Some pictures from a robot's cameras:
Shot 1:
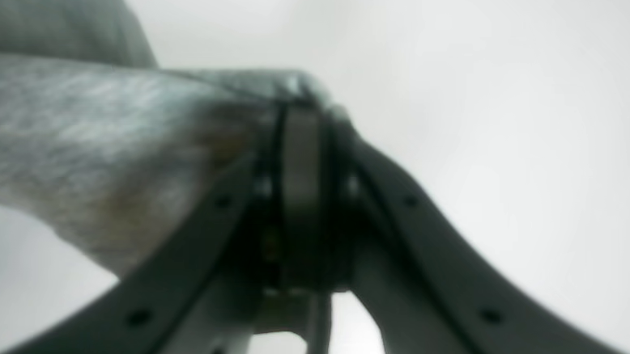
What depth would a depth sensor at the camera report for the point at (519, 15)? Roughly 13.4 inches
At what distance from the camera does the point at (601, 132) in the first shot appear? Roughly 13.4 inches
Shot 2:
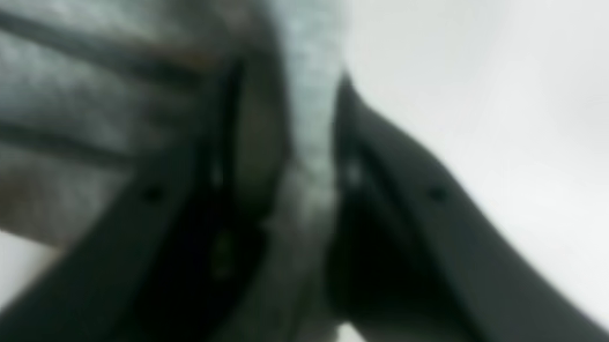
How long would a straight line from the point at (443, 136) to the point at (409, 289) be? Roughly 3.7 inches
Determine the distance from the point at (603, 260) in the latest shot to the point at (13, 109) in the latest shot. Roughly 6.2 inches
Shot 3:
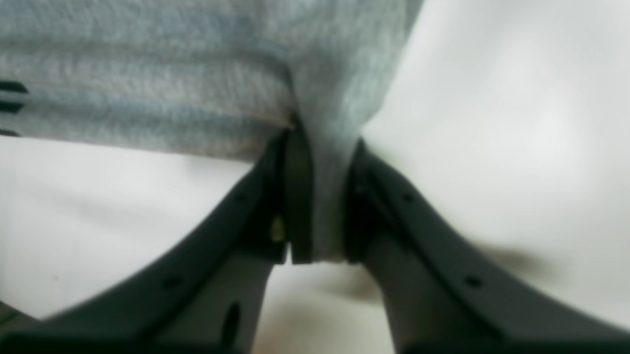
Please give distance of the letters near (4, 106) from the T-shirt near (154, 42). Roughly 3.2 inches
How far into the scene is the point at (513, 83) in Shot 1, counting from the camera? Roughly 13.0 inches
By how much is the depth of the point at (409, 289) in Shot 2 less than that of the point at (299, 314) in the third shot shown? 2.6 inches
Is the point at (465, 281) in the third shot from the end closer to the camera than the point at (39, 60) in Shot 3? Yes
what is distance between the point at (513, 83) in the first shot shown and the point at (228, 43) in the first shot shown Roughly 8.3 inches
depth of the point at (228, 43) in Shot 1 Roughly 11.3 inches
